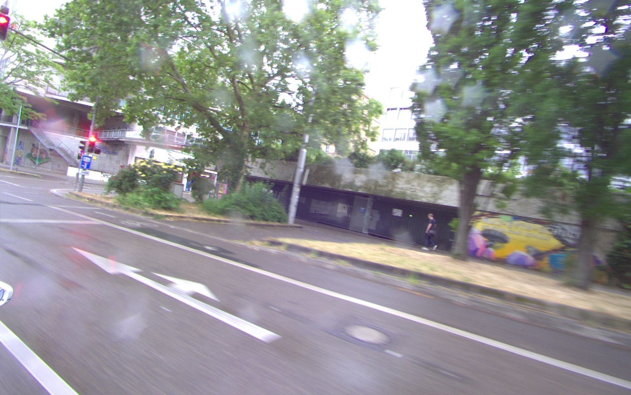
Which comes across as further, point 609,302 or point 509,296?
point 609,302

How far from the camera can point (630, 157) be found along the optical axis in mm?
6435

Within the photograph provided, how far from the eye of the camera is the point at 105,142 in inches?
1617

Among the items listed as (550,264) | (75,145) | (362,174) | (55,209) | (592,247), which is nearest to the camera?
(592,247)

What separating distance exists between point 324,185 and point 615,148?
653 inches

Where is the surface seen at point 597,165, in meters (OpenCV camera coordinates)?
(5.89, -0.83, 6.81)

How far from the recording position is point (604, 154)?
8.42 meters

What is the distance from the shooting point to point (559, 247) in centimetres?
1420

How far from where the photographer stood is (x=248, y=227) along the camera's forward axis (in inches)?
566

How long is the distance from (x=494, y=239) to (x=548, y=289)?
29.3 ft

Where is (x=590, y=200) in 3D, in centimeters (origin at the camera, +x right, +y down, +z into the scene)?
(653, -13, 775)

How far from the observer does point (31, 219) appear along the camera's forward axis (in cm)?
859

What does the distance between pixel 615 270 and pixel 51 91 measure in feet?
176

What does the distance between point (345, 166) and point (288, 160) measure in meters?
5.76

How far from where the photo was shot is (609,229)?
1323 cm

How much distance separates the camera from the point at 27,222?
26.4 ft

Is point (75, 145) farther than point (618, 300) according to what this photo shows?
Yes

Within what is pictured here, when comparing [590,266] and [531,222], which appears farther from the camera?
[531,222]

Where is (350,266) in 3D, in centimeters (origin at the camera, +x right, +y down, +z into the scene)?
(82, 139, 786)

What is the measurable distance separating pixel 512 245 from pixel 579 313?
10.4 meters

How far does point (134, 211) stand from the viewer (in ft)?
43.8

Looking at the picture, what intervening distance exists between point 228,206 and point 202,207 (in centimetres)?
223

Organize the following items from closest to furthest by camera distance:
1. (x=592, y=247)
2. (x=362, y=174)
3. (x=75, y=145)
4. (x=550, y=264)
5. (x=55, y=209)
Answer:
(x=592, y=247) < (x=55, y=209) < (x=550, y=264) < (x=362, y=174) < (x=75, y=145)
